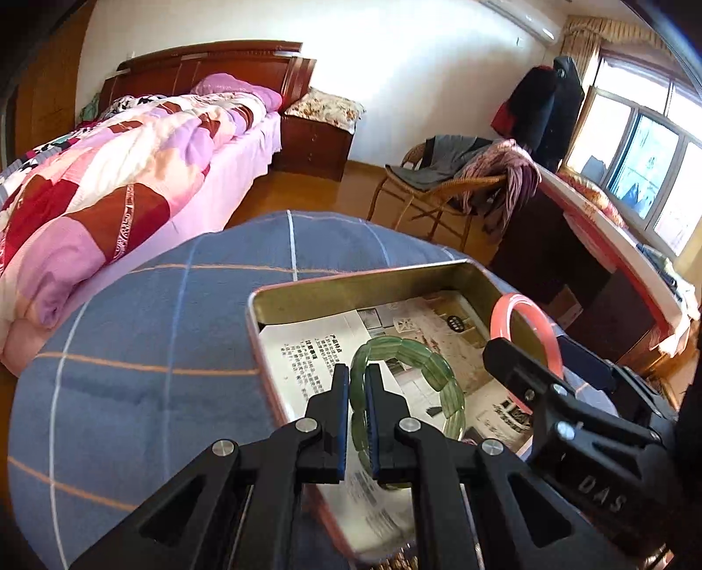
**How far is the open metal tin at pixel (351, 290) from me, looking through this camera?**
186 millimetres from the camera.

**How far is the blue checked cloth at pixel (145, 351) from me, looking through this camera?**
135 millimetres from the camera.

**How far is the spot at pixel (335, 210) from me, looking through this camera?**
1581 millimetres from the camera.

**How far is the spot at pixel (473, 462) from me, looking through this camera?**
63 millimetres from the camera.

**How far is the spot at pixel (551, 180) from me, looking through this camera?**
998 millimetres from the camera.

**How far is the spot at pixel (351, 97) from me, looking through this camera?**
1698 millimetres from the camera.

